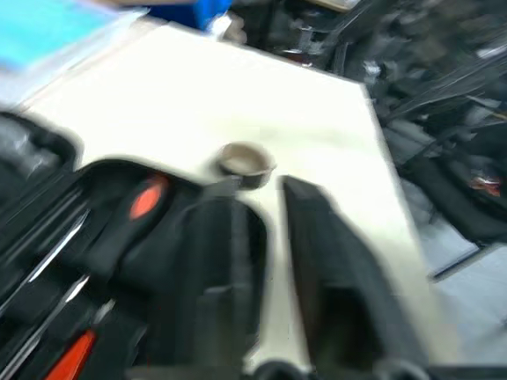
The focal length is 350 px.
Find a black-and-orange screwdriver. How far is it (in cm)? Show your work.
Pixel: (138, 212)
Edges: (113, 214), (143, 237)
Span in pixels = √((143 - 113)² + (237 - 214)²) = 38 px
True span ≈ 2.4 cm
Depth = focal length · true span / span in pixels = 350 · 2.4 / 38 = 22.1 cm
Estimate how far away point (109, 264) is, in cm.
18.6
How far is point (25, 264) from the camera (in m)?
0.174
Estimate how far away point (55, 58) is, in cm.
39.6
